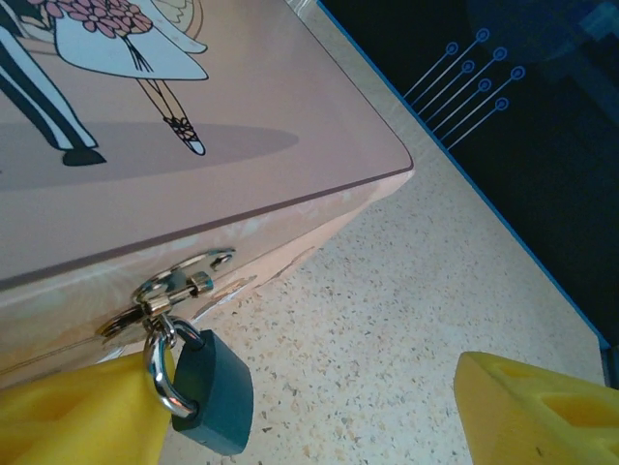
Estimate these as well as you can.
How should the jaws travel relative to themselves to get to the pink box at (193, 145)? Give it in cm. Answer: 2.6 to the left; 5.3 up; 1.1 forward
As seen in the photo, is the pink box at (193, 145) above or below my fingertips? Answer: above
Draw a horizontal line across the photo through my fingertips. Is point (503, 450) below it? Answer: yes
